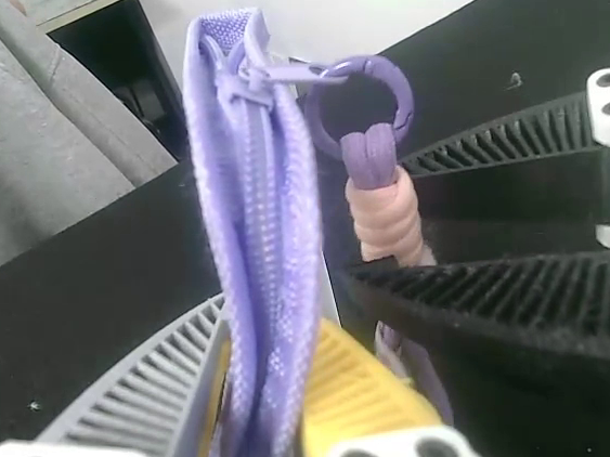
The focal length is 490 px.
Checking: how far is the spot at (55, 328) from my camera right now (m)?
Its depth is about 0.368m.
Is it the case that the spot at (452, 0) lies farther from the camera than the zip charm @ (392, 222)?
Yes
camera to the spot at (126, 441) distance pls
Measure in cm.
Roughly 7.6cm from the viewpoint.
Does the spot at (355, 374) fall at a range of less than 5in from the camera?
Yes
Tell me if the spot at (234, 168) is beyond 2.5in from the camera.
Yes
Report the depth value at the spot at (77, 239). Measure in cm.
43.7cm from the camera.
